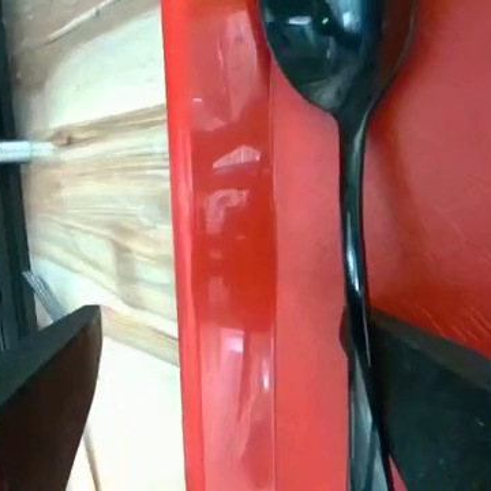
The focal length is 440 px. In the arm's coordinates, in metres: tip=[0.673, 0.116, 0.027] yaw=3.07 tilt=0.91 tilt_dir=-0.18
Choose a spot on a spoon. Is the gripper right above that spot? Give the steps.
Spoon: at (338, 40)
Where the gripper would land: (300, 296)
Error right in the picture ≈ 0.010 m
Error up in the picture ≈ 0.065 m
Picture right, in the arm's axes = (cos(yaw), sin(yaw)) = (cos(3.07), sin(3.07)) = (-0.997, 0.072)
Picture up, in the arm's axes = (-sin(yaw), cos(yaw)) = (-0.072, -0.997)
Move = error right × picture right + error up × picture up = 0.010 × (-0.997, 0.072) + 0.065 × (-0.072, -0.997) = (-0.015, -0.064) m
Goal = tip + move = (0.673, 0.116) + (-0.015, -0.064) = (0.658, 0.052) m
Length of the move = √((-0.015)² + (-0.064)²) = 0.066 m
Lined up (within 0.02 m)? 0.066 ≥ 0.02, so no
